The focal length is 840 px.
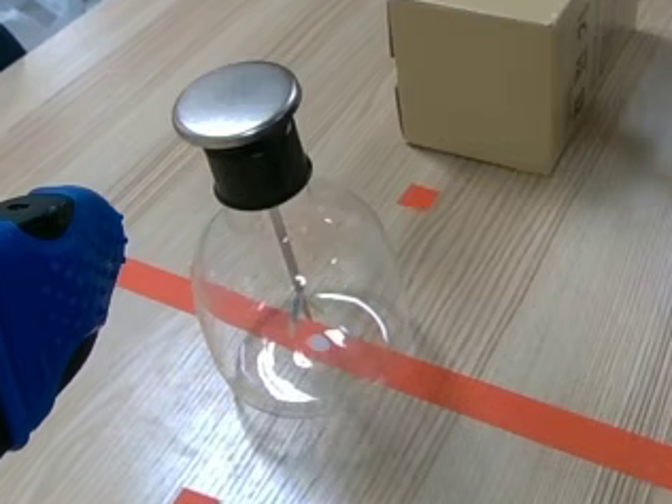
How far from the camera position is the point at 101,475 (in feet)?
1.289

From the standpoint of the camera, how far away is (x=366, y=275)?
0.361m

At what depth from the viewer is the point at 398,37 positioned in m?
0.470

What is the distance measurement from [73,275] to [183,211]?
41.9 cm

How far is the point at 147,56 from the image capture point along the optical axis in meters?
0.660

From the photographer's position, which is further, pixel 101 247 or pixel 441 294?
pixel 441 294

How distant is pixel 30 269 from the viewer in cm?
9.3

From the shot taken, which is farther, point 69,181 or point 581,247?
point 69,181

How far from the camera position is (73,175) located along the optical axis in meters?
0.561

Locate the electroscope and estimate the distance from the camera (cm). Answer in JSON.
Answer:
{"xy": [279, 279], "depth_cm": 34.7}

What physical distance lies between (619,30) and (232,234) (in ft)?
1.096

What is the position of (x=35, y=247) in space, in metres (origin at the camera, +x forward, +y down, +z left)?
(0.093, -0.001, 0.033)

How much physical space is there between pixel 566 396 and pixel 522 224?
11.6 centimetres

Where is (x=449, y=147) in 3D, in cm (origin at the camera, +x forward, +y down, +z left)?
(50.7, -6.4, -7.0)

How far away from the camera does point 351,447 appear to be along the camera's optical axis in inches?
14.96

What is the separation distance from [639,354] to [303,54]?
13.82 inches

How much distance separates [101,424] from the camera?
1.355 ft

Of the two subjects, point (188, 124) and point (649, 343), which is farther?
point (649, 343)
